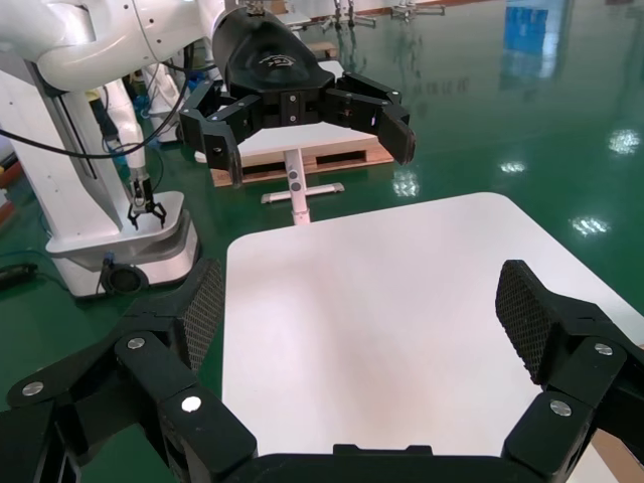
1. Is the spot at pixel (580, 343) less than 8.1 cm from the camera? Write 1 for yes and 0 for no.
0
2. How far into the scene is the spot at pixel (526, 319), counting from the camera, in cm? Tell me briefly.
From the lens, the spot at pixel (526, 319) is about 12.8 cm away.
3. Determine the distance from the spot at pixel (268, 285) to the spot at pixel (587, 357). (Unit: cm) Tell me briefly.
distance from the spot at pixel (268, 285) to the spot at pixel (587, 357) is roughly 65.4 cm
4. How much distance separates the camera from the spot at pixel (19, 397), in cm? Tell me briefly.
The spot at pixel (19, 397) lies at roughly 8.6 cm from the camera.
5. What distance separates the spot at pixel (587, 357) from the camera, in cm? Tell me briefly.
The spot at pixel (587, 357) has a depth from the camera of 9.4 cm.
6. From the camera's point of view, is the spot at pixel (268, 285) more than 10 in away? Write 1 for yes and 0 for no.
1
